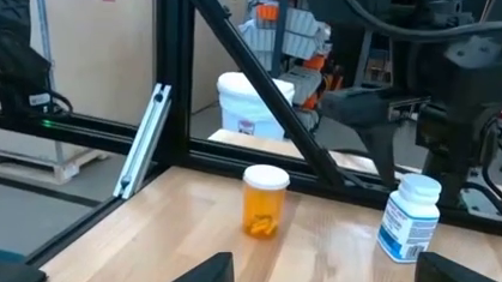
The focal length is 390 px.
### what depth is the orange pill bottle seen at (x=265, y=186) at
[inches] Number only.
14.8

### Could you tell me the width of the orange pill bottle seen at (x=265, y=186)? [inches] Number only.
1.6

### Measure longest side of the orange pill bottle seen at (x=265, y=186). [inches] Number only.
3.0

